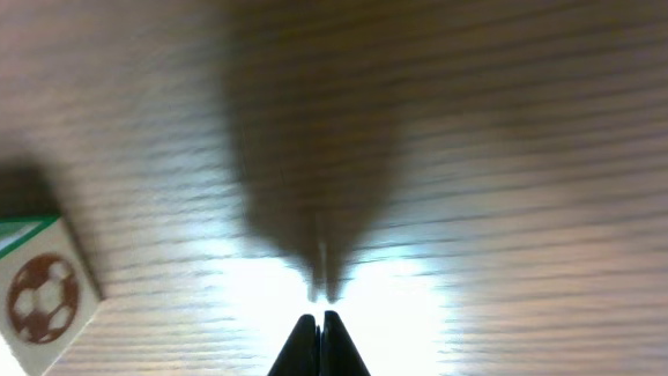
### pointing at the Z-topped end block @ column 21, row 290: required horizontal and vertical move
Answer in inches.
left 2.6 inches, up 0.7 inches

